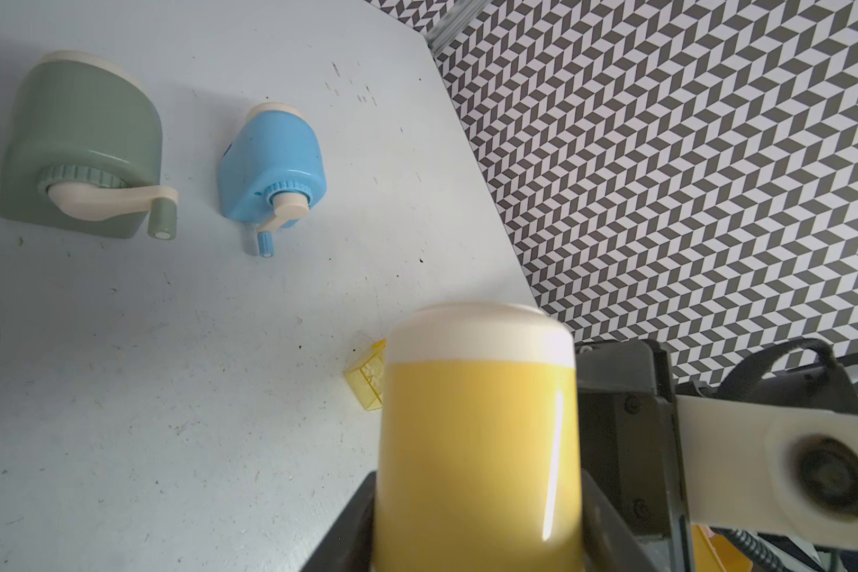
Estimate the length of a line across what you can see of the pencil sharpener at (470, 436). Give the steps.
Real size ≈ 4.5 cm
Edge pixels: (380, 436), (578, 436)
Apparent size = 578 - 380 = 198 px
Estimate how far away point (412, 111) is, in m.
0.661
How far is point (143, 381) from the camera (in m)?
0.235
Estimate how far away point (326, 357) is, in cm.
34.5
